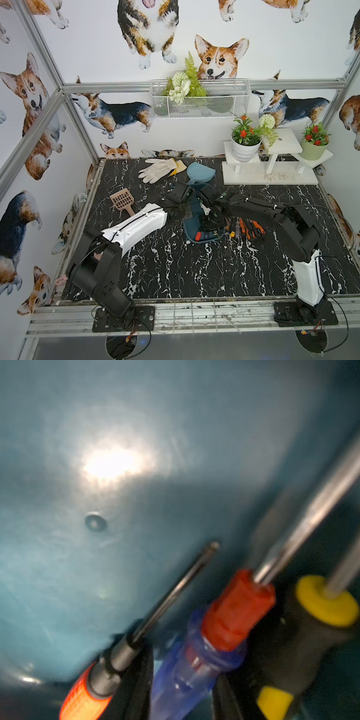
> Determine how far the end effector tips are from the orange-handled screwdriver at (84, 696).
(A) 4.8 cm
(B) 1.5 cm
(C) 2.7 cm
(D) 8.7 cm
(A)
